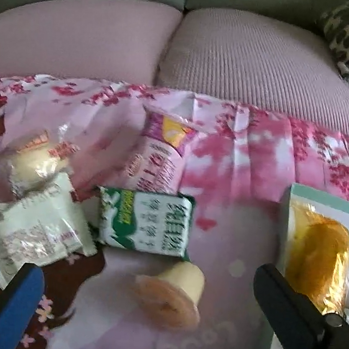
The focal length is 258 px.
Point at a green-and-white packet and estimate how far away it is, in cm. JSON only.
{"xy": [145, 221], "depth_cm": 17.3}
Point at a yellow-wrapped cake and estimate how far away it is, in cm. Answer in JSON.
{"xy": [320, 262], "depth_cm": 13.9}
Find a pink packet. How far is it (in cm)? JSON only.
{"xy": [162, 156], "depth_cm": 20.4}
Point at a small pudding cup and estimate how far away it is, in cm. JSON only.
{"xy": [177, 295], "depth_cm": 14.0}
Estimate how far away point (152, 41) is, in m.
0.478
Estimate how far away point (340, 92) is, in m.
0.340
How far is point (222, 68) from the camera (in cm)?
36.7
